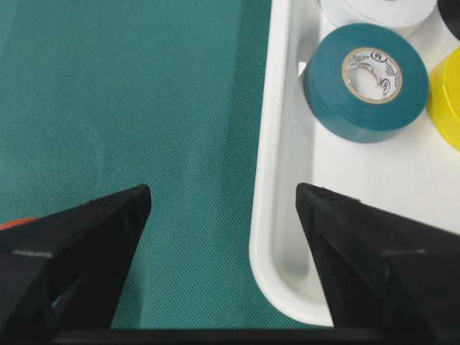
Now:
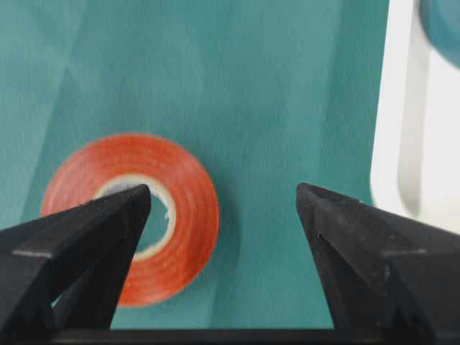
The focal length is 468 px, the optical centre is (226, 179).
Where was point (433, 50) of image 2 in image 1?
[316, 120]
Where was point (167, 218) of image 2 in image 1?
hidden
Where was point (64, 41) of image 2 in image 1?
out of view
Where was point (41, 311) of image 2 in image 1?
on the gripper
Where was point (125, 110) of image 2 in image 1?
[27, 190]
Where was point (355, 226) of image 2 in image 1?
on the gripper
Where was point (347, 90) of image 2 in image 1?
[239, 162]
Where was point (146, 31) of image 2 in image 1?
[50, 115]
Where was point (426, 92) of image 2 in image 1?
[311, 161]
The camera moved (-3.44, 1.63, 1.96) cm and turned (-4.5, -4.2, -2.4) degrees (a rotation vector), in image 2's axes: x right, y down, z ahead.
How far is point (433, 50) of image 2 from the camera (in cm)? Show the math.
Match in image 1: (316, 120)
Lens distortion: small
Without the rotation = (316, 120) rotated by (4.5, 4.2, 2.4) degrees = (357, 86)
Parallax in x = 357 − 433 = -76 px
Pixels from centre = 357 − 226 = 131 px
Depth = (focal length × move right − pixels from centre × move ahead) / parallax = (468 × (-3.44) − 131 × 1.96) / (-76) = (-1609.92 − 256.76) / (-76) = -1866.68 / (-76) = 24.6 cm
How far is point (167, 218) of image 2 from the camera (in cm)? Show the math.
Match in image 1: hidden, so can't triangulate
Depth by eye ≈ 21.4 cm
